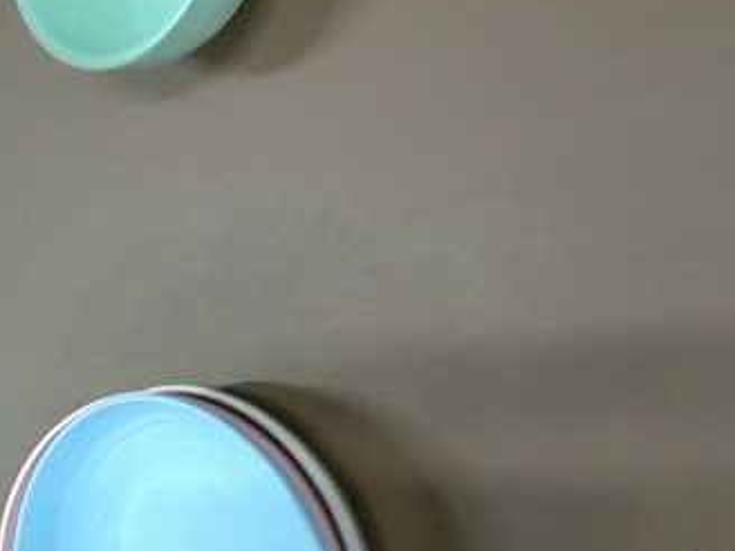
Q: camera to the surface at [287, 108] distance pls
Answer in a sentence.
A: That's 40.6 cm.
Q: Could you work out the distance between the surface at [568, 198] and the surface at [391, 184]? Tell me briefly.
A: Around 8.1 cm, point to point.
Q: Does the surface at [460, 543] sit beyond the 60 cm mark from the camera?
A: Nope.
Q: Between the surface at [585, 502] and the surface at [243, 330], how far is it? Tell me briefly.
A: Close to 18.1 cm.
